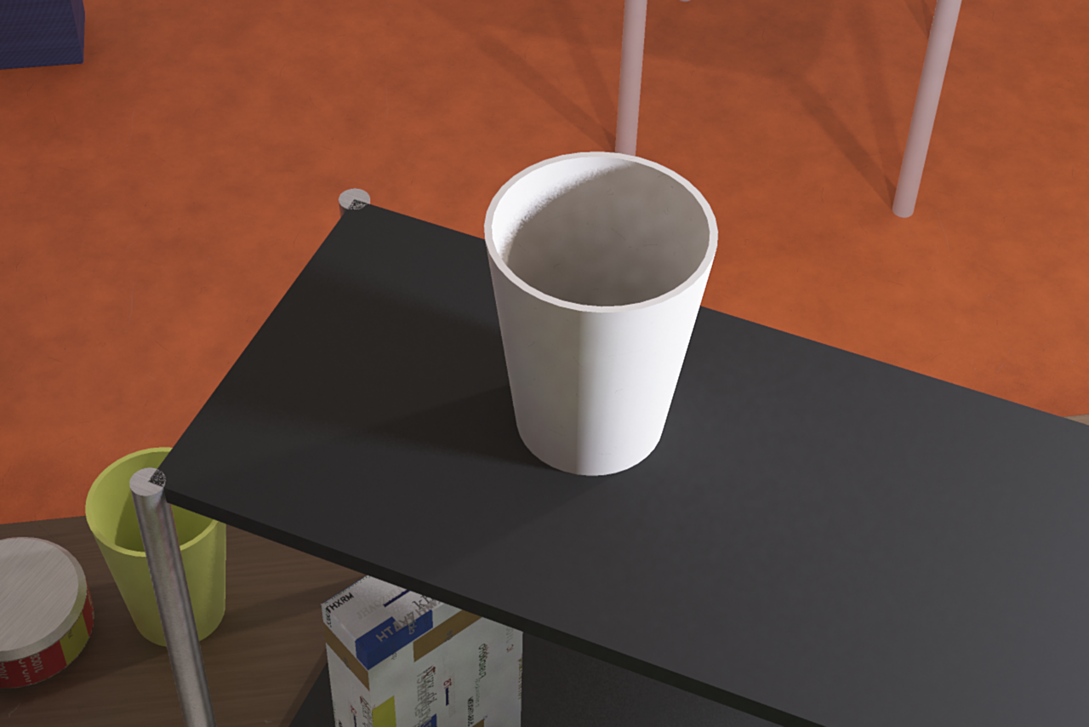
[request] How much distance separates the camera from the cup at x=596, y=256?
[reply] 753 millimetres
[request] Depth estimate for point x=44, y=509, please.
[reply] 2084 millimetres
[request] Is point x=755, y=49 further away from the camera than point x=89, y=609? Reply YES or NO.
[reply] YES
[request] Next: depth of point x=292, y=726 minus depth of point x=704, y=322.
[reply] 192 millimetres
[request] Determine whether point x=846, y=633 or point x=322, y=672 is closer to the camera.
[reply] point x=846, y=633
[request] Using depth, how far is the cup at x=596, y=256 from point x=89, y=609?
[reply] 443 millimetres
